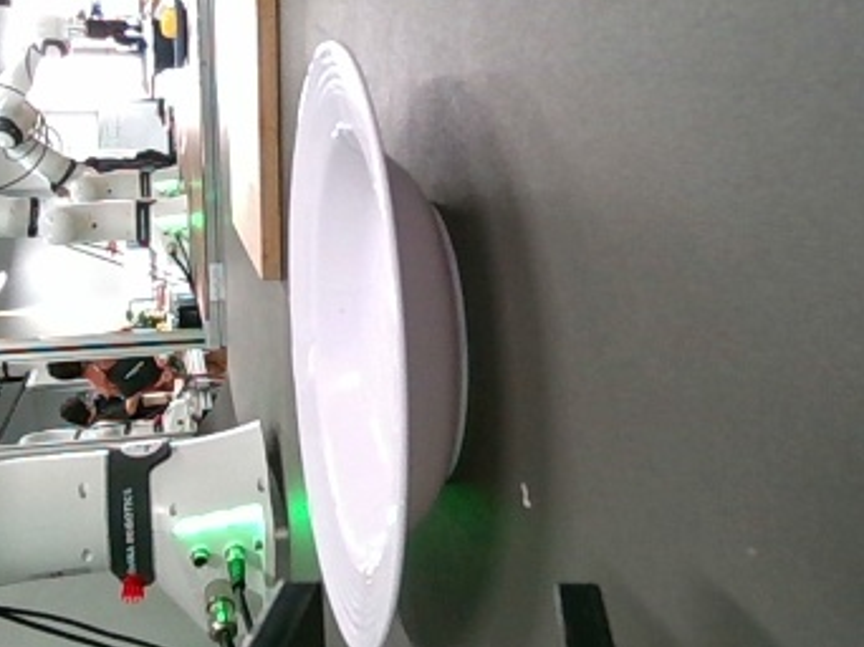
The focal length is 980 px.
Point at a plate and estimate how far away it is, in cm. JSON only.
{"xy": [357, 377], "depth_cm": 41.1}
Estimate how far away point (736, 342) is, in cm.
17.0
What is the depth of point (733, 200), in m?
0.169
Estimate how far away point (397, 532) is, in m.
0.267
